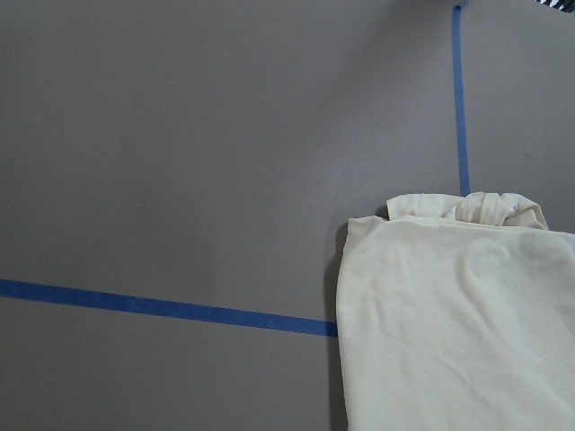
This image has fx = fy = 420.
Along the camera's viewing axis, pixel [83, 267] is 26.0 centimeters out.
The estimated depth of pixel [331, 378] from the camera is 28.3 centimeters.
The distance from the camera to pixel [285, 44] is 36.0 centimeters.
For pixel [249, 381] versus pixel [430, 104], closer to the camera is pixel [249, 381].
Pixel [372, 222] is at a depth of 31.3 centimeters.
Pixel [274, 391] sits 27.0 centimeters from the camera.
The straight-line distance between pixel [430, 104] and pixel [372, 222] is 14.9 centimeters.
